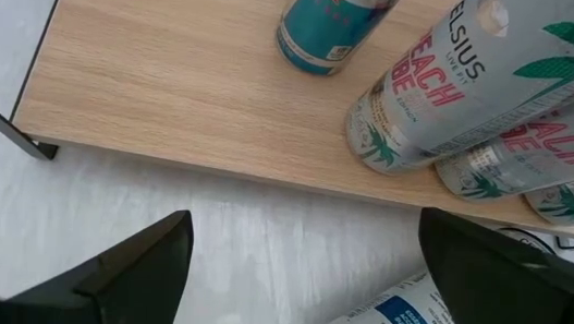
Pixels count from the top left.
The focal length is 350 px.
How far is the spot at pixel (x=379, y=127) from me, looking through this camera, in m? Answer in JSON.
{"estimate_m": 0.189}
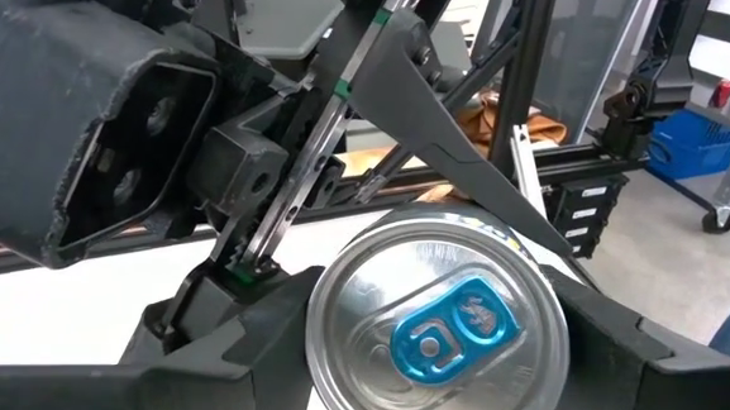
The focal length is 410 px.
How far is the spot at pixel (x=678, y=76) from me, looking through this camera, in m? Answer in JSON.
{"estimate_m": 0.556}
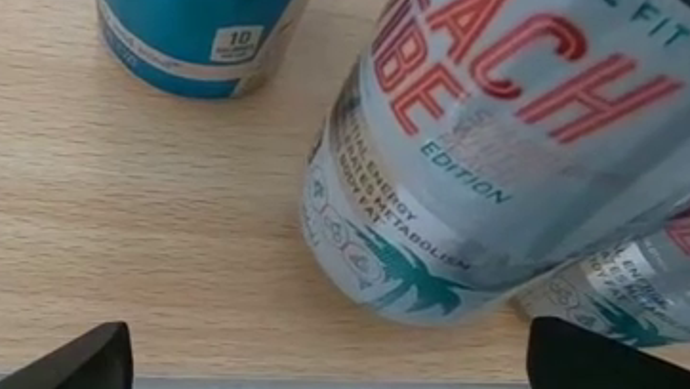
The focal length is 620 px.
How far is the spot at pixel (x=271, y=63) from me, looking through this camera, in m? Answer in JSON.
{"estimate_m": 0.165}
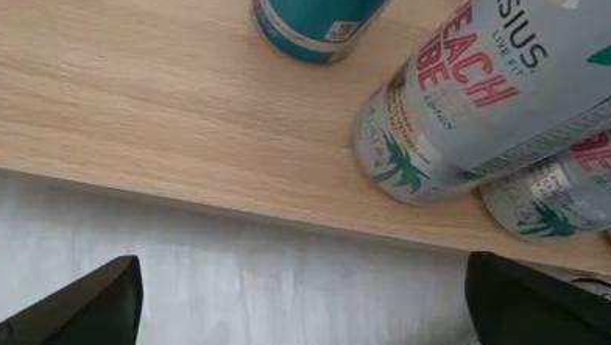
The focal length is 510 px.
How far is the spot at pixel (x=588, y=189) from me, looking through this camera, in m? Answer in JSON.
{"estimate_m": 0.192}
